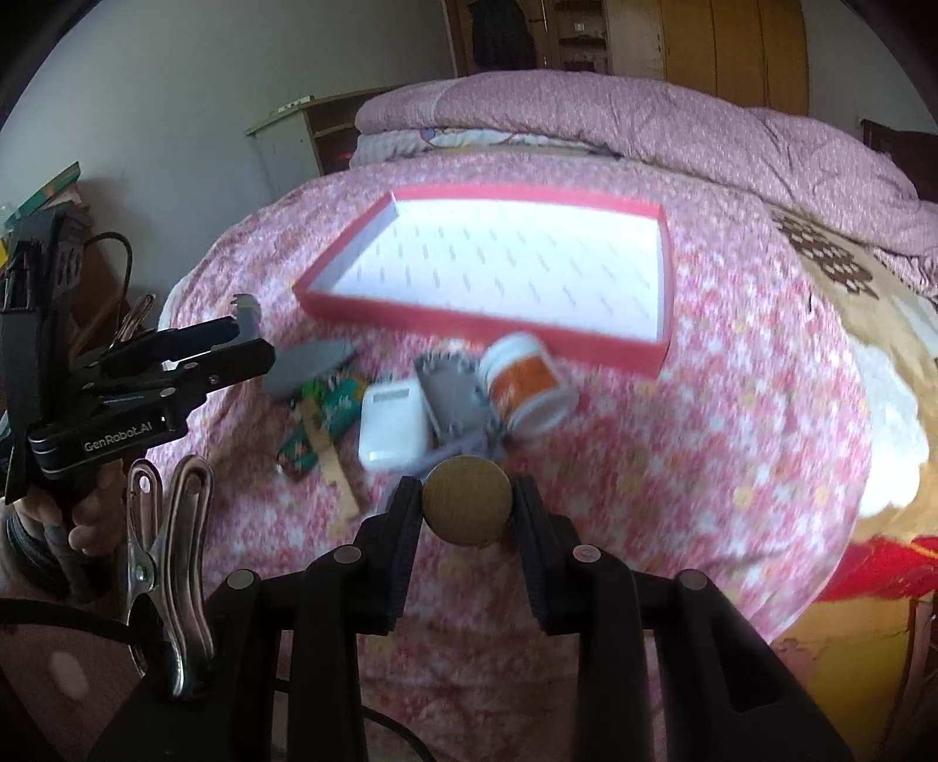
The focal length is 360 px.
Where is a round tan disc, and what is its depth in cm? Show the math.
Position in the image: (467, 493)
Endpoints: (466, 455), (466, 545)
Apparent span = 545 - 455 = 90 px
Real span ≈ 2.9 cm
Depth = focal length × real span / apparent span = 360 × 2.9 / 90 = 11.6 cm
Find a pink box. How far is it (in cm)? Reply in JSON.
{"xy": [476, 263], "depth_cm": 28.7}
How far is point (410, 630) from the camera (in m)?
0.143
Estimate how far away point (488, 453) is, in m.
0.167
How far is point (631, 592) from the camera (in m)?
0.062
